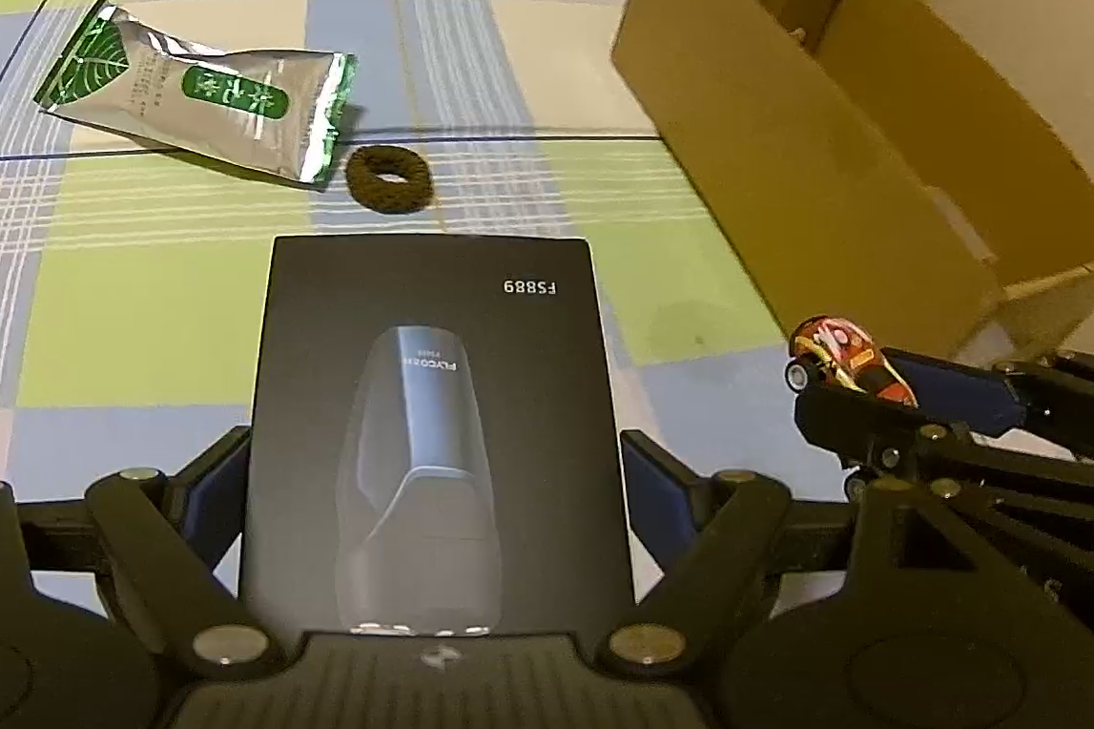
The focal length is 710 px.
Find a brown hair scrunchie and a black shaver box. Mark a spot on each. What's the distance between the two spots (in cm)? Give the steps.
Brown hair scrunchie: at (372, 164), depth ≈ 39.5 cm
Black shaver box: at (436, 483), depth ≈ 13.0 cm
Offset in the image plane ≈ 10.5 cm
Depth offset = 39.5 − 13.0 = 26.5 cm
Straight-line distance = √(offset in the image plane² + depth offset²) = √(10.5² + 26.5²) = 28.5 cm
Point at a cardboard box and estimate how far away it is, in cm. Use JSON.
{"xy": [880, 181], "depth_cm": 27.6}
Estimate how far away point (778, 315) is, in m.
0.364
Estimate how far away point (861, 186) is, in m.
0.288
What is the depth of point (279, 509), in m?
0.129
